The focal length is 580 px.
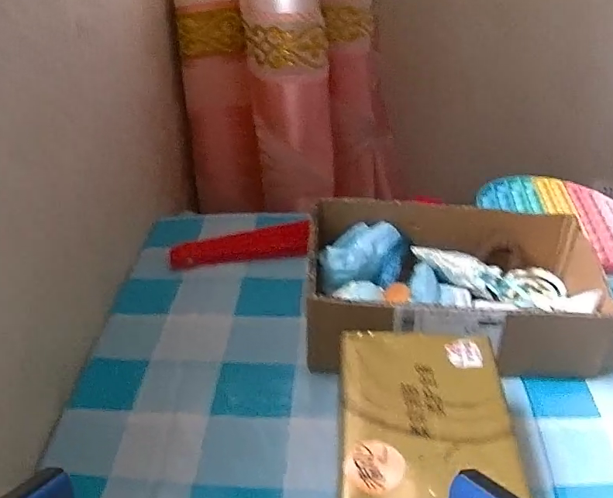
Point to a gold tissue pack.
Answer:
(428,430)

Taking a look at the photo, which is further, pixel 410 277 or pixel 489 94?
pixel 489 94

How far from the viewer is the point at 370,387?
12.19 inches

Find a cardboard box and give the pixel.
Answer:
[459,323]

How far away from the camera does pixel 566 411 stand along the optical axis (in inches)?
14.56

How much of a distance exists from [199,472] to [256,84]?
45.1 cm

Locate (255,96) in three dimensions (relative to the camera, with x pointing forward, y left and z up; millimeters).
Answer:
(661, 57, 181)

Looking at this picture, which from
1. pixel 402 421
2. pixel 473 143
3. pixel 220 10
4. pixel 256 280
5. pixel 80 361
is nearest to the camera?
pixel 402 421

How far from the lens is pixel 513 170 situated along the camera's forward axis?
4.251 feet

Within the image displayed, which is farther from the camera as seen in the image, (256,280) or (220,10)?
(220,10)

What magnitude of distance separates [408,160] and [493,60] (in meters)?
0.30

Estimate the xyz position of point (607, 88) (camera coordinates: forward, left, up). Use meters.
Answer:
(1.167, -0.689, 0.390)

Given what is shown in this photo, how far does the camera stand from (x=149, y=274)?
1.745 feet

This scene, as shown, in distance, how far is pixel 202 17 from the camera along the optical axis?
0.65 m

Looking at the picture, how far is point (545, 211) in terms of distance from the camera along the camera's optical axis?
2.011 ft

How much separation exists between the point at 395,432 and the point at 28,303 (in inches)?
9.50

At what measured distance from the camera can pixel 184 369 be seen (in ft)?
1.37

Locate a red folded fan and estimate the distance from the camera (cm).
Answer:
(242,248), 54.7 cm

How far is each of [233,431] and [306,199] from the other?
373mm

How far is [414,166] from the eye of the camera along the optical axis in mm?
1301
